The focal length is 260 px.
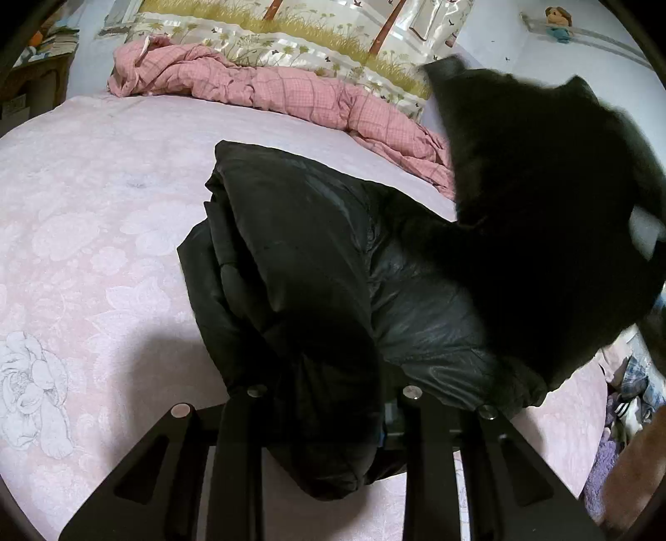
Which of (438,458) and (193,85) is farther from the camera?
(193,85)

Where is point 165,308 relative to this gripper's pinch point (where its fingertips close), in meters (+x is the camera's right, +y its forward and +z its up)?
(-0.100, 0.000, 0.016)

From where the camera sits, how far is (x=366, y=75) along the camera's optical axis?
0.921 meters

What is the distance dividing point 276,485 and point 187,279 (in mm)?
128

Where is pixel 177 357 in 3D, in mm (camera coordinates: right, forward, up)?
(-82, 114, -43)

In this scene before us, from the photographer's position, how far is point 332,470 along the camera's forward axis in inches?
2.61

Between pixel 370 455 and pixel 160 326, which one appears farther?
pixel 160 326

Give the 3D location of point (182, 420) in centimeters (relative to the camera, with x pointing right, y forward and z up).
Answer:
(-4.5, 5.9, -4.3)

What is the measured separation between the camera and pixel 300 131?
0.632 meters

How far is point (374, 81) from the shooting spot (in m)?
0.951

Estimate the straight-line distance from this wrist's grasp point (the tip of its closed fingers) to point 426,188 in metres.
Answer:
0.709

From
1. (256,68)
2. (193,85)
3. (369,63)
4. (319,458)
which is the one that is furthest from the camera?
(369,63)

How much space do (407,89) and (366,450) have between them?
145.0 cm

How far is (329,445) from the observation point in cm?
6.9

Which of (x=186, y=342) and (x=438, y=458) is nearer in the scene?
(x=438, y=458)

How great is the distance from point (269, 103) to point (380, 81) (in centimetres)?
63.3

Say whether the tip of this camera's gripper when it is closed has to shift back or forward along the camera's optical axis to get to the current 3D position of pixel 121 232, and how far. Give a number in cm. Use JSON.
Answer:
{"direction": "forward", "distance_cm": 2.1}

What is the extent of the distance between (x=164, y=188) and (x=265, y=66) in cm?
87.9

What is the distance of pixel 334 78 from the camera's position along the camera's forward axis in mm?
824

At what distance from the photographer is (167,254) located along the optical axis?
0.527ft

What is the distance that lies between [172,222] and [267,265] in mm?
152

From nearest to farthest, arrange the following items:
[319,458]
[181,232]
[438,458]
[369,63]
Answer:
[438,458], [319,458], [181,232], [369,63]

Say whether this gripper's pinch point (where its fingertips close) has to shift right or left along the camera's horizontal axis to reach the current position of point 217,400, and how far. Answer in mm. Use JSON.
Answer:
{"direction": "left", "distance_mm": 57}

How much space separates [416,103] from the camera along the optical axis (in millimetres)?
1089

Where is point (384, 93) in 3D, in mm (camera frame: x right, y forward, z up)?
(266, 1004, 916)

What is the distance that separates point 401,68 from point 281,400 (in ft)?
4.639

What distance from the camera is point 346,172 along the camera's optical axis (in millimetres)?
477
